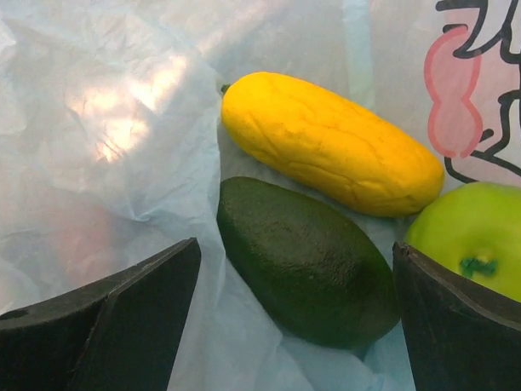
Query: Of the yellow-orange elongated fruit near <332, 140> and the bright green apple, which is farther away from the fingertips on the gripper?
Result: The bright green apple
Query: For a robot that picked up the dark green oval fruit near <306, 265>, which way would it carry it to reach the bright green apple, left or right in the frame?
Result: Right
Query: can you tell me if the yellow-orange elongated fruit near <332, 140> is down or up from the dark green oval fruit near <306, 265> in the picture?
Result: Up
